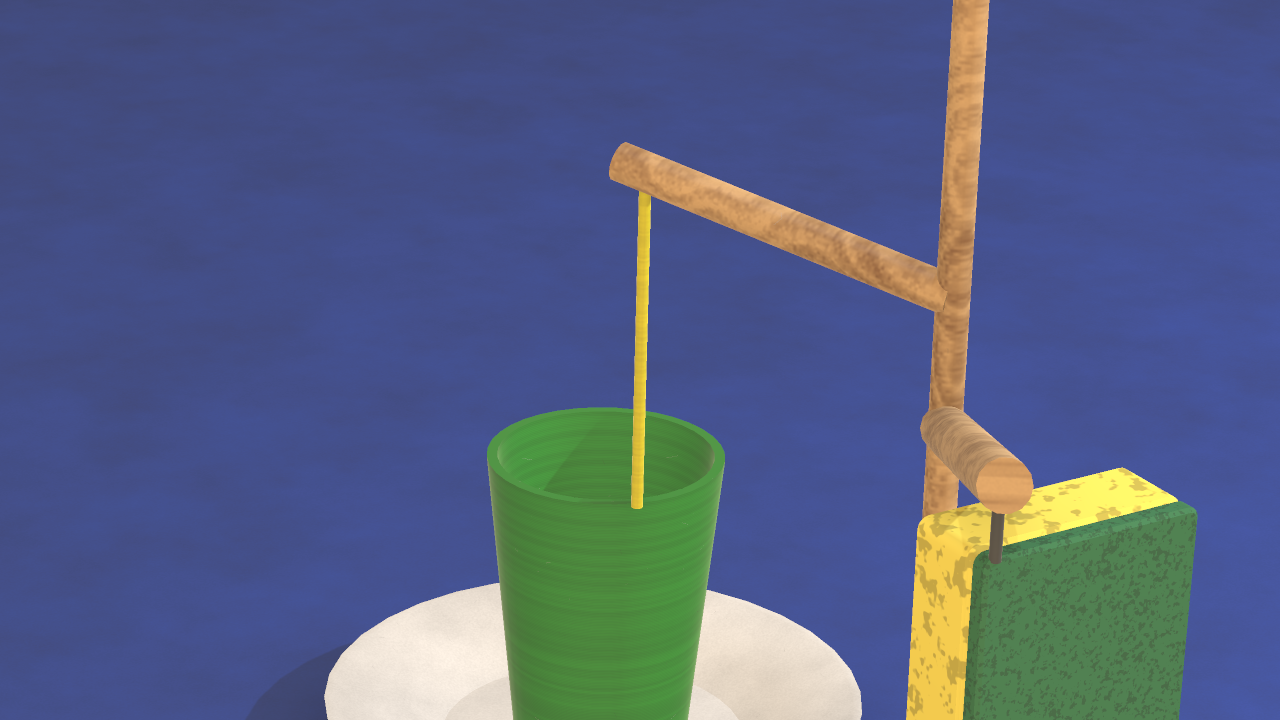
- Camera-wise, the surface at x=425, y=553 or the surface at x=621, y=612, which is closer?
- the surface at x=621, y=612
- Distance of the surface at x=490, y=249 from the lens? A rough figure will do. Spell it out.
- one hundred seventy-one centimetres
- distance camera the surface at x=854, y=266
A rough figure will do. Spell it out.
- ninety-two centimetres
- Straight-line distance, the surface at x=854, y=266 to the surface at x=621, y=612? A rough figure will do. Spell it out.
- fourteen centimetres
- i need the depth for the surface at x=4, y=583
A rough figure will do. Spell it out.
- one hundred thirty-seven centimetres
